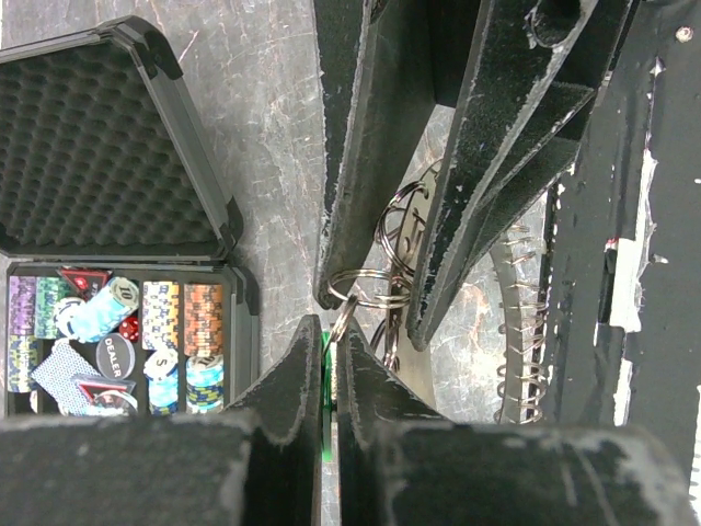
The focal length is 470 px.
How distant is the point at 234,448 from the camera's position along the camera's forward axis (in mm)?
33

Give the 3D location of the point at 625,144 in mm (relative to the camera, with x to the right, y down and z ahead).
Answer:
(215, -93, 375)

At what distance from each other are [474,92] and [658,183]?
34.5 cm

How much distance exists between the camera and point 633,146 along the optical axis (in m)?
0.37

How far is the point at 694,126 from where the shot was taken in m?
0.36

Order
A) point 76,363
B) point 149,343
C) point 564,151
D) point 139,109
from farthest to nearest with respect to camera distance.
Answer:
1. point 76,363
2. point 149,343
3. point 139,109
4. point 564,151

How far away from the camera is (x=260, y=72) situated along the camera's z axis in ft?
1.60

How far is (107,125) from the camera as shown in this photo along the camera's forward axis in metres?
0.40

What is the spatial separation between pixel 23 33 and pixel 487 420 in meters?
0.74

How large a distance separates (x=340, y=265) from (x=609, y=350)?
1.104ft

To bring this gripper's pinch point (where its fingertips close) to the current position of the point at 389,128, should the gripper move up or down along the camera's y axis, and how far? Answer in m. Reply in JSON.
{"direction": "up", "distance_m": 0.055}

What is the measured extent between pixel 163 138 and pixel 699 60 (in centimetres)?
42.1

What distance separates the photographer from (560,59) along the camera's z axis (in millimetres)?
88

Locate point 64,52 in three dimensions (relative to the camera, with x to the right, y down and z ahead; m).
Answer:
(-0.214, -0.157, 0.345)

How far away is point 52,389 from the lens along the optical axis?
508mm

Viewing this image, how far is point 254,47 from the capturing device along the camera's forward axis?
1.605 ft

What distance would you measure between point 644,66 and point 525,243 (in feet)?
0.53

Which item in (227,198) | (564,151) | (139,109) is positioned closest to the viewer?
(564,151)

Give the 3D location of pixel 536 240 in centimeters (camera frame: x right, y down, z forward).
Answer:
(15.5, -1.9, 40.1)

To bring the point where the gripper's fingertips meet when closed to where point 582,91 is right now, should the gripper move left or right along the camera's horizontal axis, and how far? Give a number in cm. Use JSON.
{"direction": "right", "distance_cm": 6.5}

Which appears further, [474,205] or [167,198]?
[167,198]

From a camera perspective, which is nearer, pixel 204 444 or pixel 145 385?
pixel 204 444

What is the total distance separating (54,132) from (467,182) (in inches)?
17.88

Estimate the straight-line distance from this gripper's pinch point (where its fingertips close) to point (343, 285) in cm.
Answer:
1.9

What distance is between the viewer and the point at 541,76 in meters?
0.09

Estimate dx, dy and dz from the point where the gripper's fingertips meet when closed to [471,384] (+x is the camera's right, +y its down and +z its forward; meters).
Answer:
(0.113, 0.088, 0.273)
